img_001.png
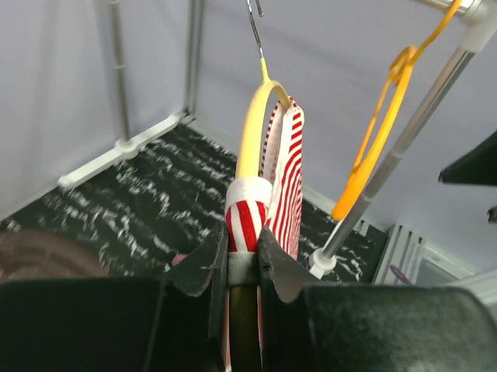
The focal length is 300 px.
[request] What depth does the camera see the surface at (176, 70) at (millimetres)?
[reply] About 862 millimeters.
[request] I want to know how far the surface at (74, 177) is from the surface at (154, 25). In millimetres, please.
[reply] The distance is about 404 millimeters.
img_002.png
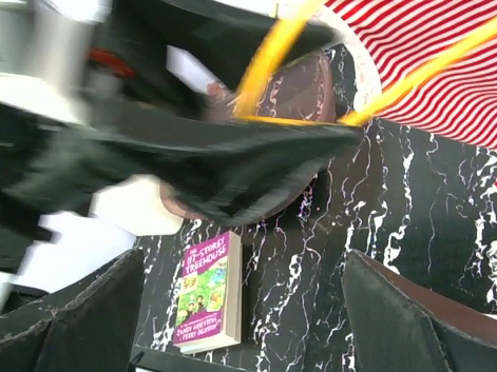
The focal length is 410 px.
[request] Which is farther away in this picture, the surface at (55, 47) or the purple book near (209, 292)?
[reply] Probably the purple book near (209, 292).
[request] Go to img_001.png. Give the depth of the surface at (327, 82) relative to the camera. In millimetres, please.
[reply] Close to 716 millimeters.
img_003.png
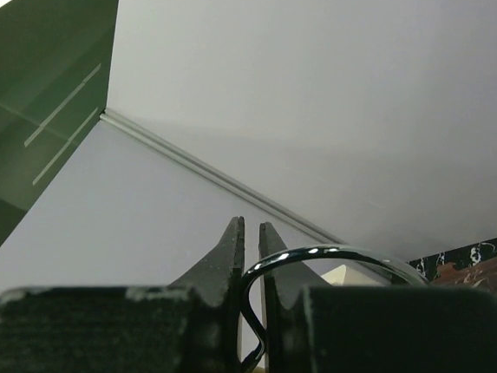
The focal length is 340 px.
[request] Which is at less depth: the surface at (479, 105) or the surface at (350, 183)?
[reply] The surface at (479, 105), by the look of it.
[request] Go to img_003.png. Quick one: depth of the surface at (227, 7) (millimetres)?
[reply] Looks like 541 millimeters.
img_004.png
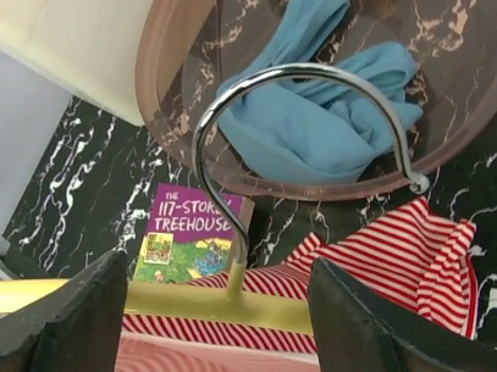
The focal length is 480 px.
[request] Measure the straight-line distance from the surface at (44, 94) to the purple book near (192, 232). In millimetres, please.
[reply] My estimate is 390 millimeters.
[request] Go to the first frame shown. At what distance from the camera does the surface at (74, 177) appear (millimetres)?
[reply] 711 millimeters or so.
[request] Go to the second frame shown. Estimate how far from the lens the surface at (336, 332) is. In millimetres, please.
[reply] The depth is 595 millimeters.
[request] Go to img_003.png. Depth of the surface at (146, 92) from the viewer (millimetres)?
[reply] About 769 millimeters.
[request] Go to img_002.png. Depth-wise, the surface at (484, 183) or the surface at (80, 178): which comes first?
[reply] the surface at (80, 178)
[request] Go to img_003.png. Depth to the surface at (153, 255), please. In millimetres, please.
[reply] I'd say 805 millimeters.
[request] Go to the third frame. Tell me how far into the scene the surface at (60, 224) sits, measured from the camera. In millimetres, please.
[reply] The surface at (60, 224) sits about 761 millimeters away.
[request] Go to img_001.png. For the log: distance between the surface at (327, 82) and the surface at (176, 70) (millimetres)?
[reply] Around 430 millimeters, point to point.
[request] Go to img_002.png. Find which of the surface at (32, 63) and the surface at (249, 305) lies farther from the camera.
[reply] The more distant is the surface at (249, 305).
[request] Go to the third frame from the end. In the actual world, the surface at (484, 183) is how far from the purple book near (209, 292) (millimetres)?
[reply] ~471 millimeters
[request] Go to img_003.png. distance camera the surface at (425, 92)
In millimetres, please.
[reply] It's 535 millimeters away.
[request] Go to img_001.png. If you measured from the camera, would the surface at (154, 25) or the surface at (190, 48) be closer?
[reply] I'd say the surface at (154, 25).
